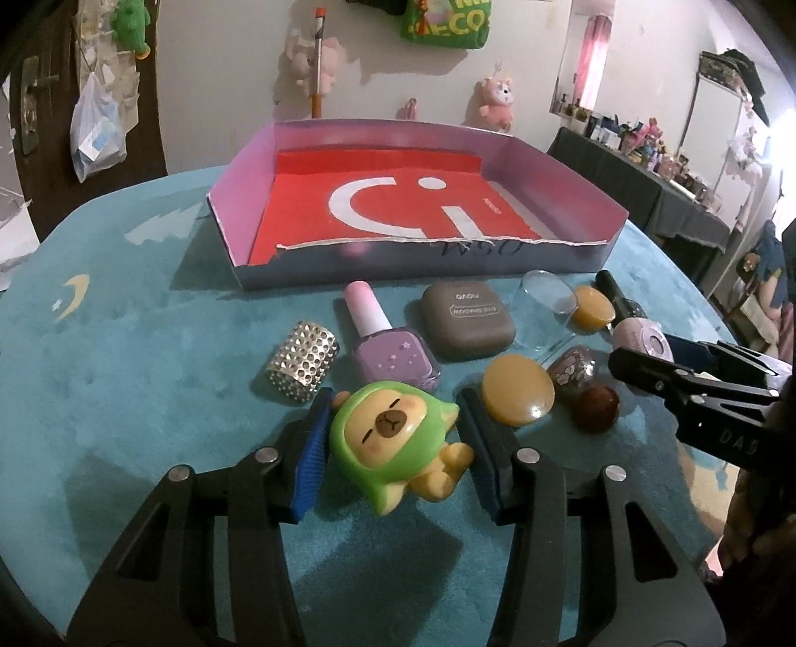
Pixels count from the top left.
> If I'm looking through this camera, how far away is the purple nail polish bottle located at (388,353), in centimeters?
13.9 cm
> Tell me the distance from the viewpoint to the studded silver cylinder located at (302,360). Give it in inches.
5.0 in
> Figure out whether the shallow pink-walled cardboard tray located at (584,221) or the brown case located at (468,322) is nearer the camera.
The brown case
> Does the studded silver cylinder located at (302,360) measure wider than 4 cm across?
No
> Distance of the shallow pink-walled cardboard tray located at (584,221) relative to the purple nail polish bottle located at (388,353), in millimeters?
255 mm
